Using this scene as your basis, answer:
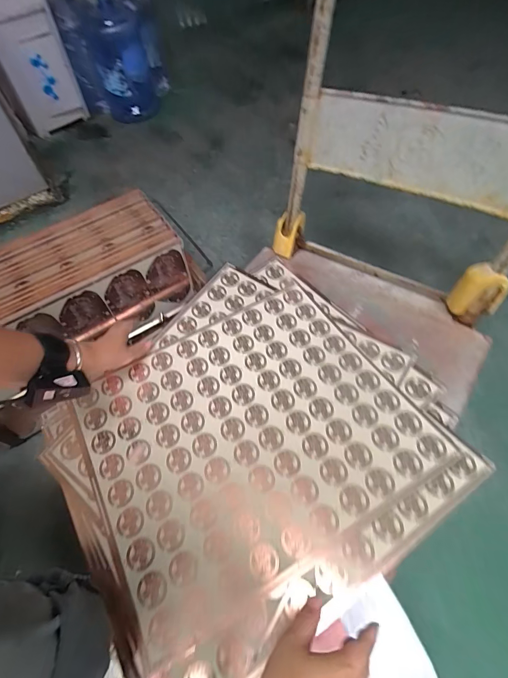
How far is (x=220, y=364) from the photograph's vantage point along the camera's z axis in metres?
0.580

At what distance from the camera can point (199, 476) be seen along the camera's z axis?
47.9 centimetres

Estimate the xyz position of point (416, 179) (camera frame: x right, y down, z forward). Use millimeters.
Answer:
(282, -278, 617)

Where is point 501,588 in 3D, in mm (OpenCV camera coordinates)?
(414, 421, 594)

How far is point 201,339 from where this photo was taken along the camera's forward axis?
1.986ft

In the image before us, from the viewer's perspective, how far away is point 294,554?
1.371 feet

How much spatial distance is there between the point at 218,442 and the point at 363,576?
0.241 m

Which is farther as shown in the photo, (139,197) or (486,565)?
(139,197)

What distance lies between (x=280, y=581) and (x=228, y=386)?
269 millimetres

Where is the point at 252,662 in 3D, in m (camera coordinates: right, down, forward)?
(-0.002, 0.345, 0.361)

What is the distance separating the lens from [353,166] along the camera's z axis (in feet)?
2.163

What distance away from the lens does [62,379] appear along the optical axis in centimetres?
40.5

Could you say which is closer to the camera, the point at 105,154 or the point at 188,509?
the point at 188,509

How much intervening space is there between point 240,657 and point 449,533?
451 mm

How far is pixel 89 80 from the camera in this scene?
135.8cm

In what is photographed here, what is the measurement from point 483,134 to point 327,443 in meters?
0.517

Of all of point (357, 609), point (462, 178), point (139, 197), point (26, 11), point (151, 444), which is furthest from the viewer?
point (26, 11)

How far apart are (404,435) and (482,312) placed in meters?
0.330

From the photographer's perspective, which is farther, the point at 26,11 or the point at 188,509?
the point at 26,11

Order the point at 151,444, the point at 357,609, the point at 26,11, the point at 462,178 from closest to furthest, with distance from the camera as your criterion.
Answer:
the point at 357,609 < the point at 151,444 < the point at 462,178 < the point at 26,11

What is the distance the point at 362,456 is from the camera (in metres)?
0.485

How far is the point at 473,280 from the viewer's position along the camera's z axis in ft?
2.051

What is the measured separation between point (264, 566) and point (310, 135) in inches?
27.77
